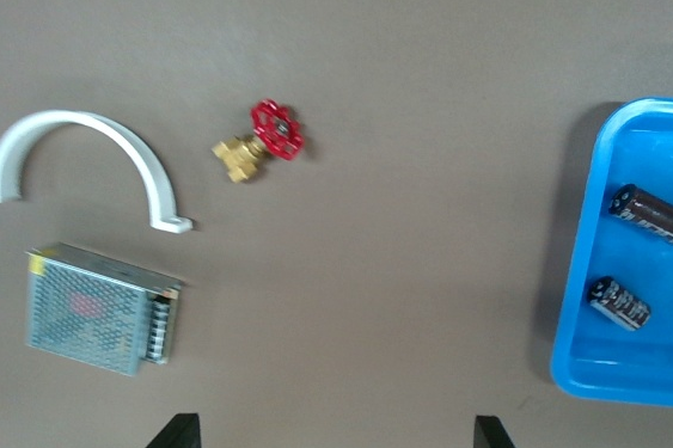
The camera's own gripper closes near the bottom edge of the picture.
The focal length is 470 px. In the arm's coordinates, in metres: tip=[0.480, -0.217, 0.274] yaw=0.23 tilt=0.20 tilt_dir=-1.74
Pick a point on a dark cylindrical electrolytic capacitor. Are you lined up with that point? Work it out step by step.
Dark cylindrical electrolytic capacitor: pixel (634, 206)
Where the gripper would land: (377, 252)
Offset right in the image ≈ 0.211 m
Offset up in the image ≈ 0.045 m
Image right, in the arm's axes = (cos(yaw), sin(yaw)) = (cos(0.23), sin(0.23)) = (0.974, 0.228)
Image up, in the arm's axes = (-sin(yaw), cos(yaw)) = (-0.228, 0.974)
Move = offset right × image right + offset up × image up = 0.211 × (0.974, 0.228) + 0.045 × (-0.228, 0.974) = (0.195, 0.092) m
New position = tip + move = (0.480, -0.217) + (0.195, 0.092) = (0.675, -0.125) m
Distance to move = √(0.195² + 0.092²) = 0.216 m
Lined up (within 0.02 m)? 0.216 ≥ 0.02, so no
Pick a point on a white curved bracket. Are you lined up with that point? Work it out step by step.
White curved bracket: pixel (16, 143)
Where the gripper would land: (377, 252)
Offset right in the image ≈ -0.319 m
Offset up in the image ≈ 0.106 m
Image right, in the arm's axes = (cos(yaw), sin(yaw)) = (cos(0.23), sin(0.23)) = (0.974, 0.228)
Image up, in the arm's axes = (-sin(yaw), cos(yaw)) = (-0.228, 0.974)
Move = offset right × image right + offset up × image up = -0.319 × (0.974, 0.228) + 0.106 × (-0.228, 0.974) = (-0.335, 0.031) m
New position = tip + move = (0.480, -0.217) + (-0.335, 0.031) = (0.145, -0.186) m
Distance to move = √((-0.335)² + 0.031²) = 0.336 m
Lined up (within 0.02 m)? 0.336 ≥ 0.02, so no
